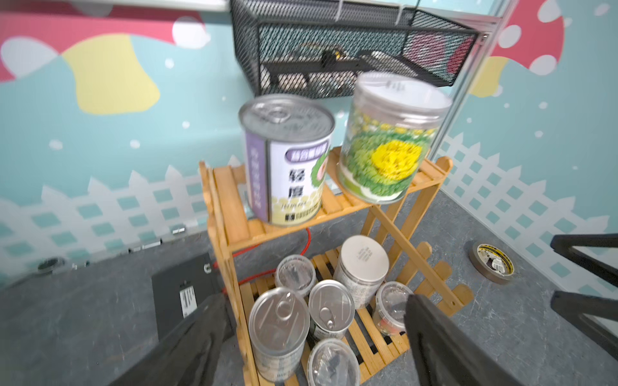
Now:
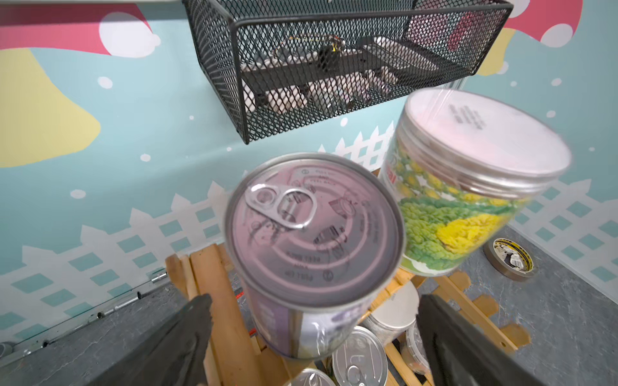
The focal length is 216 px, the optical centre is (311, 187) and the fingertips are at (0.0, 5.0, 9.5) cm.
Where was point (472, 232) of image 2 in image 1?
[392, 156]
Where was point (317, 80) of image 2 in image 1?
[317, 72]
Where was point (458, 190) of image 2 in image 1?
[378, 122]
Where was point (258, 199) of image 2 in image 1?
[258, 109]
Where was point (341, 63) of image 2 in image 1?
[338, 64]
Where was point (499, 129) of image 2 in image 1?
[411, 92]
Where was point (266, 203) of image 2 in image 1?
[262, 111]
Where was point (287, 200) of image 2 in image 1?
[273, 111]
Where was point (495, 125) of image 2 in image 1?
[412, 91]
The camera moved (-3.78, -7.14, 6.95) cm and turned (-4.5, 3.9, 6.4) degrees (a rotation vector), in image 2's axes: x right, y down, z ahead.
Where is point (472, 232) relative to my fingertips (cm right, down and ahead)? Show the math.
Match in image 1: (392, 156)
Lens distortion: small
Without the rotation = (392, 156) rotated by (4.5, -3.9, -6.4) degrees = (372, 131)
Disparity in y = 131 − 232 = -101 px
Pixels from centre = 131 − 187 = -56 px
Depth = (focal length × move down − pixels from centre × move ahead) / disparity = (216 × (-7.14) − (-56) × 6.95) / (-101) = (-1542.24 − (-389.2)) / (-101) = -1153.04 / (-101) = 11.4 cm
Right of the camera = (x − centre x) × depth / focal length = (472 − 311) × 11.4 / 216 = 8.5 cm
Down from the camera = (y − centre y) × depth / focal length = (232 − 187) × 11.4 / 216 = 2.4 cm
From the fingertips = (right, down, depth) − fingertips = (8.5, 2.4, 11.4) − (0.0, 5.0, 9.5) = (8.5, -2.6, 1.9) cm
Between the fingers? no
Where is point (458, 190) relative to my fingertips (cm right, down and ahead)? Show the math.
Match in image 1: (378, 122)
Lens distortion: small
Without the rotation = (378, 122) rotated by (4.5, -3.9, -6.4) degrees = (355, 98)
Disparity in x = 355 − 458 = -103 px
Pixels from centre = 355 − 311 = 44 px
Depth = (focal length × move right − pixels from centre × move ahead) / disparity = (216 × (-3.78) − 44 × 6.95) / (-103) = (-816.48 − 305.8) / (-103) = -1122.28 / (-103) = 10.9 cm
Right of the camera = (x − centre x) × depth / focal length = (458 − 311) × 10.9 / 216 = 7.4 cm
Down from the camera = (y − centre y) × depth / focal length = (190 − 187) × 10.9 / 216 = 0.2 cm
From the fingertips = (right, down, depth) − fingertips = (7.4, 0.2, 10.9) − (0.0, 5.0, 9.5) = (7.4, -4.8, 1.4) cm
Between the fingers? no
